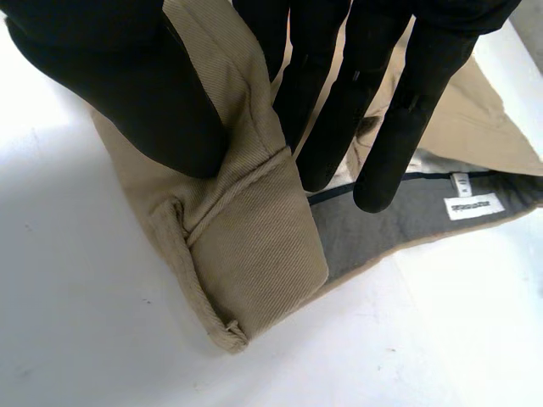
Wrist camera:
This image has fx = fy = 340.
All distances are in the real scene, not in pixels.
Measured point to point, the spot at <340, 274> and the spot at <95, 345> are 4.6 inches apart.
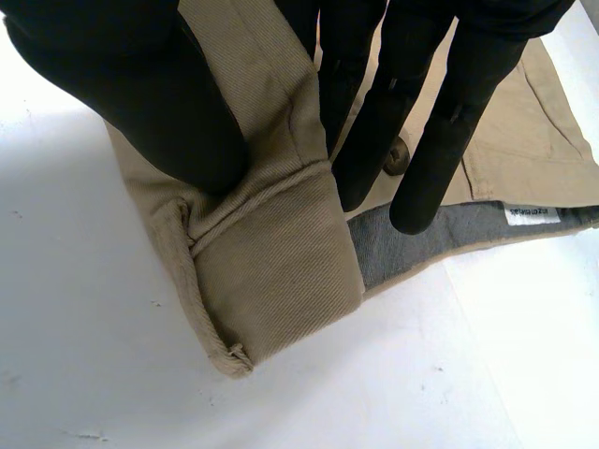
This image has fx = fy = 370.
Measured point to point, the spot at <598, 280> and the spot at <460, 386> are 7.2 inches apart.
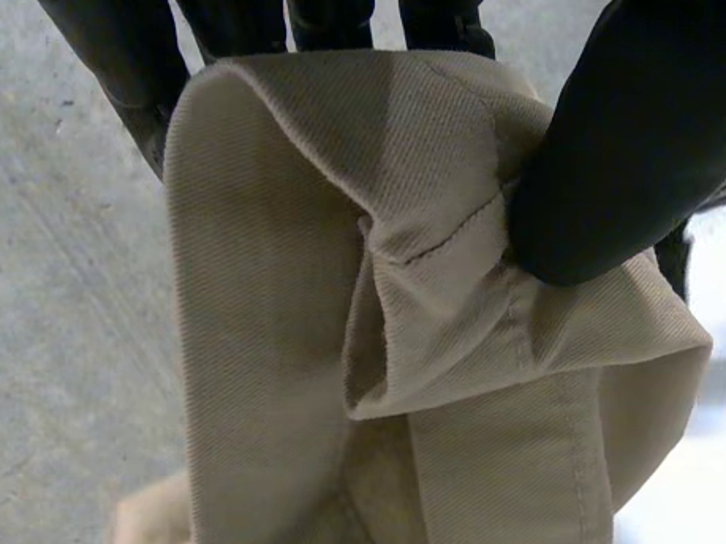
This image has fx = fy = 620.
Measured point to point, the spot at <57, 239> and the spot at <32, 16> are 8.9 inches apart.
